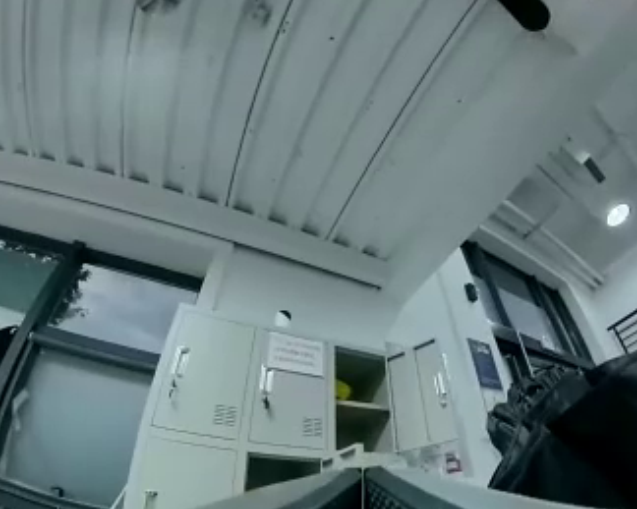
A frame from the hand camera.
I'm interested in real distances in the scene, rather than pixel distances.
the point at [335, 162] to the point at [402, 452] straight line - 163 cm
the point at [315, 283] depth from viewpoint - 207 cm
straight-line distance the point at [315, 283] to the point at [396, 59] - 144 cm
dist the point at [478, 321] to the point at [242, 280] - 214 cm
